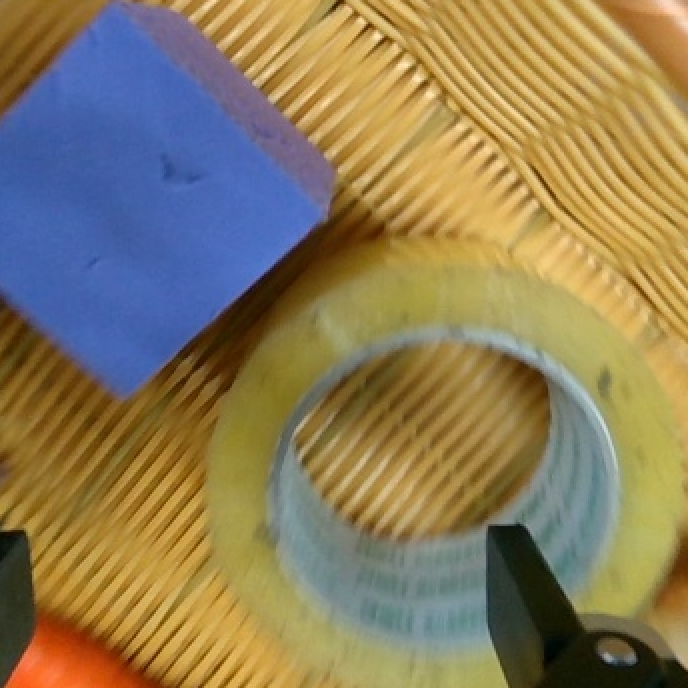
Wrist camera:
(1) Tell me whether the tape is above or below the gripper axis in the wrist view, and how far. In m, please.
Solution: down by 0.036
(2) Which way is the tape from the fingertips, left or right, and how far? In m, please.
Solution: right by 0.029
